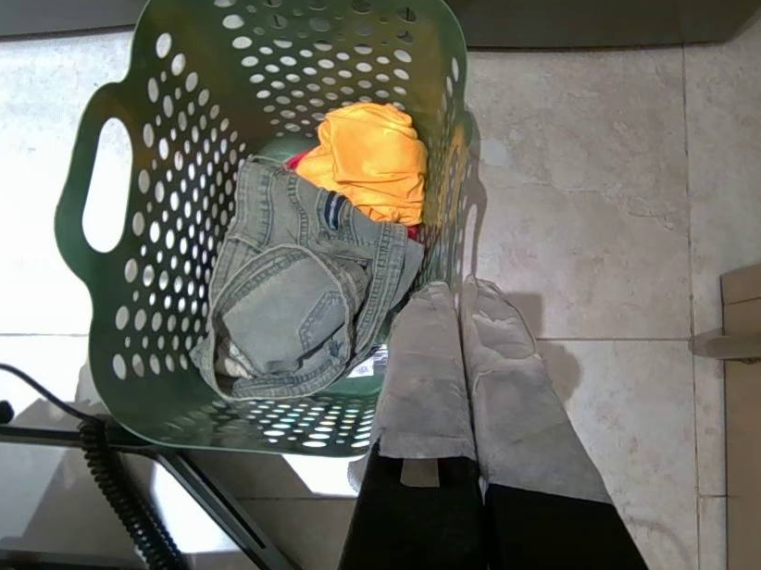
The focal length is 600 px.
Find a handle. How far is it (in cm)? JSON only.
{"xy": [77, 253], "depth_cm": 42.2}
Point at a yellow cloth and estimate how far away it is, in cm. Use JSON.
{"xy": [365, 162], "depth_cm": 63.5}
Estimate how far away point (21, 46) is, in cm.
77.2
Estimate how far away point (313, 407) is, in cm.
64.8
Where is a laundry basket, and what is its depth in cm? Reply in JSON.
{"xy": [254, 58], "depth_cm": 59.3}
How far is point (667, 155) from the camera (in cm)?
78.6
